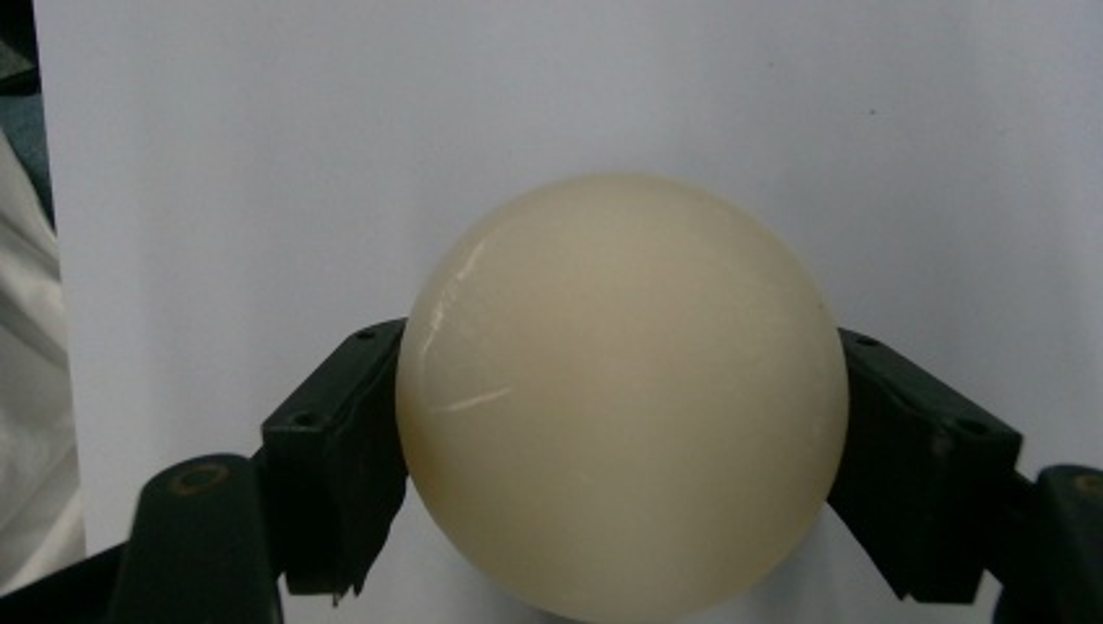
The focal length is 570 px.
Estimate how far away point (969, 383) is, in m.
0.11
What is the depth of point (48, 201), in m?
0.23
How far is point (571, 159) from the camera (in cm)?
11.6
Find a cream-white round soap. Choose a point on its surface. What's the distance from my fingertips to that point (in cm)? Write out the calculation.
Where the fingertips would meet: at (595, 344), depth ≈ 11.2 cm
Cream-white round soap: at (623, 370), depth ≈ 6.9 cm
Forward = object depth − fingertip depth = 6.9 − 11.2 = -4.3 cm
Right of the fingertips ≈ 0.0 cm
Down from the fingertips ≈ 0.1 cm
Straight-line distance = √(forward² + right² + down²) = √((-4.3)² + 0.0² + 0.1²) = 4.3 cm
